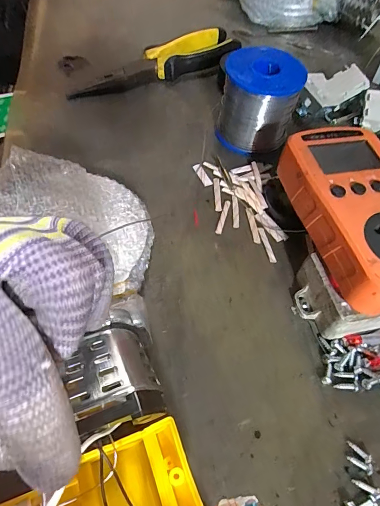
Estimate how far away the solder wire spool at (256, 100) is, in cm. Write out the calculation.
Edges: (261, 46), (261, 153)
Real span parallel to the image plane ≈ 9.5 cm
Apparent span = 153 - 46 = 107 px
Focal length ≈ 350 px
Distance = focal length × real span / apparent span = 350 × 9.5 / 107 = 31.1 cm
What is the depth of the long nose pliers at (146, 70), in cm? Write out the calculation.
Edges: (68, 94), (241, 46)
Real span parallel to the image plane ≈ 18.9 cm
Apparent span = √((241 - 68)² + (94 - 46)²) = 180 px
Distance = focal length × real span / apparent span = 350 × 18.9 / 180 = 36.7 cm
